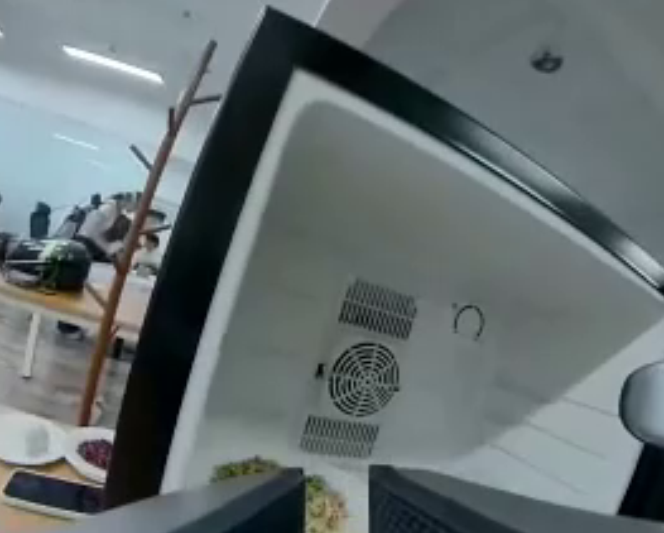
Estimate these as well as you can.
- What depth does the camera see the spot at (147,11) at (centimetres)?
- 350.9 cm
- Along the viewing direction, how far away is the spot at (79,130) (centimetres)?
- 389.4 cm
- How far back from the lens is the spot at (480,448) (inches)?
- 15.8 in
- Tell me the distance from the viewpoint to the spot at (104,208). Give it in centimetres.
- 262.5 cm
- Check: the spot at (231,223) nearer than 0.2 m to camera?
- yep
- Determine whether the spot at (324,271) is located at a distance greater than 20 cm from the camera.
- yep
